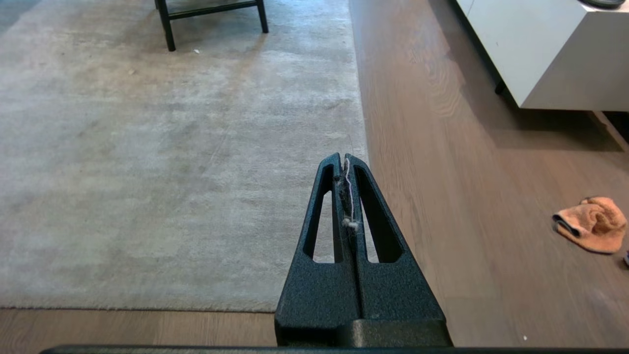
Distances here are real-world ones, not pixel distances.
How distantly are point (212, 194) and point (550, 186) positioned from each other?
0.994 m

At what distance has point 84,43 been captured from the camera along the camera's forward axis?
4.243ft

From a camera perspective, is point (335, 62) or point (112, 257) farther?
point (335, 62)

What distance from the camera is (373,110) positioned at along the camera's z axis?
3.672 ft

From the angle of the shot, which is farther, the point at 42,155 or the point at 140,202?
the point at 42,155

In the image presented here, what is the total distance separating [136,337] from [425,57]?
4.525ft

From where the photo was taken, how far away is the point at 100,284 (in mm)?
724

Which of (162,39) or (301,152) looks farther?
(162,39)

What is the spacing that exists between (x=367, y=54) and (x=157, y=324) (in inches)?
47.52

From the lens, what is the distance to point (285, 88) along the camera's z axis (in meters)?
1.166

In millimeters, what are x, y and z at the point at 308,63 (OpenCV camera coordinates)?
(-23, -472, 1267)

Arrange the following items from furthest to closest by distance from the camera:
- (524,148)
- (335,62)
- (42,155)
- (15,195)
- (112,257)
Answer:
(335,62) > (524,148) > (42,155) > (15,195) > (112,257)

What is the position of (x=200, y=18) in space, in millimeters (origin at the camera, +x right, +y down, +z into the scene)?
(-516, -743, 1436)

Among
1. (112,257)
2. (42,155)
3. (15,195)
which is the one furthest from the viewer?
(42,155)

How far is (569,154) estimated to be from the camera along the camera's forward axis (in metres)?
1.037

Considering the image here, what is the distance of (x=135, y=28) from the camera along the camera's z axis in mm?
1378

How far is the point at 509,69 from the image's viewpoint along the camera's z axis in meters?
1.056

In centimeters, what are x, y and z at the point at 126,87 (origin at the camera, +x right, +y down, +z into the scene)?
(-67.5, -33.8, 113.3)

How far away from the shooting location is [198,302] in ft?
2.330

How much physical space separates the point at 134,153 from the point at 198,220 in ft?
1.060

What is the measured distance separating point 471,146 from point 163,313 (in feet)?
3.269

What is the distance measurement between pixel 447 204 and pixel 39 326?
102.0cm

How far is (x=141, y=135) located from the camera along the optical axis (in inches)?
39.24
